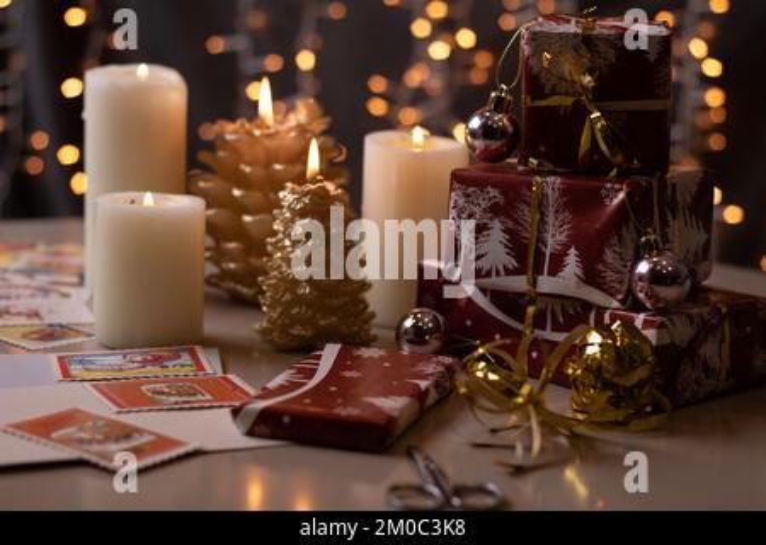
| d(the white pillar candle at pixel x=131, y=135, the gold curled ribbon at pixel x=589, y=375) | 0.40 m |
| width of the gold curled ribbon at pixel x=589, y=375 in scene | 0.11 m |
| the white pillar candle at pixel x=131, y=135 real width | 0.07 m |
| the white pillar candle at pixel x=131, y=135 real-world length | 0.16 m |
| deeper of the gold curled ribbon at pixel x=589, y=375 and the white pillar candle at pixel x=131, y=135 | the white pillar candle |
